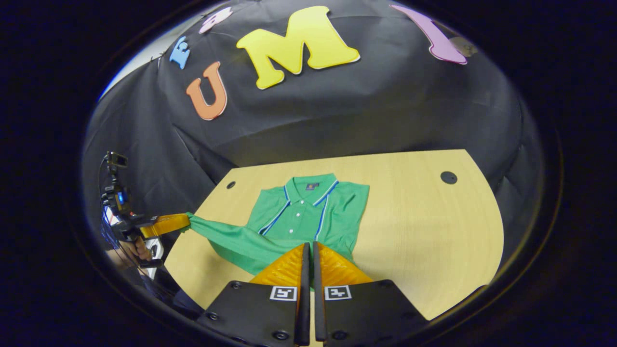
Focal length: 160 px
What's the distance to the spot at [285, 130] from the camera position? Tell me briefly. About 53.7 cm.
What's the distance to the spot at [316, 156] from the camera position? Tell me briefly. I'd estimate 59.3 cm.
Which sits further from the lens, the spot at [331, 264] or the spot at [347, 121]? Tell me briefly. My answer is the spot at [347, 121].
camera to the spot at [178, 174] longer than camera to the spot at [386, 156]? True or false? True.
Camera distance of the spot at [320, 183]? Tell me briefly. Approximately 47.7 cm.
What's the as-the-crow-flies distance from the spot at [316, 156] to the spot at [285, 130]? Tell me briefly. The distance is about 16.4 cm.
